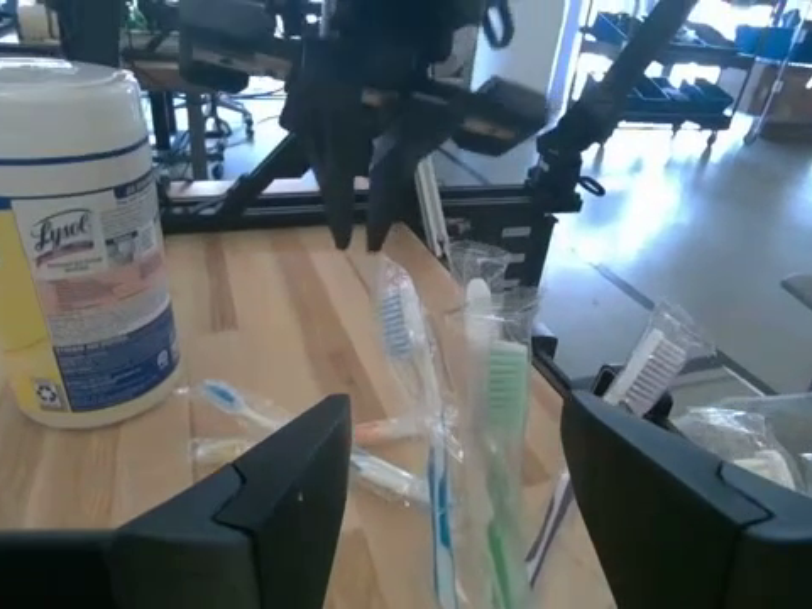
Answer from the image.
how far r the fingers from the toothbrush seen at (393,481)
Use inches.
9.9 inches

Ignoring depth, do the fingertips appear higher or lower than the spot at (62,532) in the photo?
higher

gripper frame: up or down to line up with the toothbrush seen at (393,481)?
down

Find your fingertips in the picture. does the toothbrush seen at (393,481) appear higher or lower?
lower

